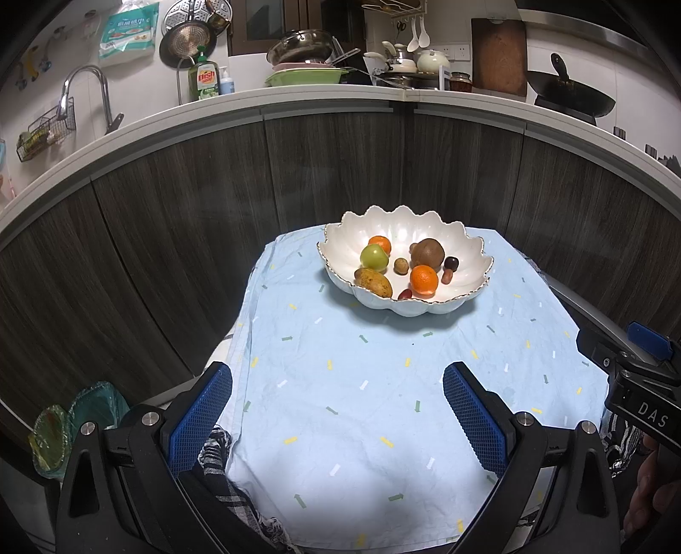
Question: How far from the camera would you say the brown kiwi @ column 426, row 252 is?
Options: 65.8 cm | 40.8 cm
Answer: 40.8 cm

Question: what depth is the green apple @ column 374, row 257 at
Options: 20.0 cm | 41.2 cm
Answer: 41.2 cm

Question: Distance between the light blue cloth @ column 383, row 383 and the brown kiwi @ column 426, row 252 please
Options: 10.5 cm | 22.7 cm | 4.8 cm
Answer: 22.7 cm

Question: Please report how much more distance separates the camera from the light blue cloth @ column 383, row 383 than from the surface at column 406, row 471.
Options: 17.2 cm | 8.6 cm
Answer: 8.6 cm

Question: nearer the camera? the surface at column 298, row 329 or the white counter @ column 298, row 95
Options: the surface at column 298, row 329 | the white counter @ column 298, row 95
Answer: the surface at column 298, row 329

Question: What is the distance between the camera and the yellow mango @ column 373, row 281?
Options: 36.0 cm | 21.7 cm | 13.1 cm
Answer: 36.0 cm

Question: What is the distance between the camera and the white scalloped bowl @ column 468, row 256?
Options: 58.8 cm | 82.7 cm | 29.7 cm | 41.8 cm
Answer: 41.8 cm

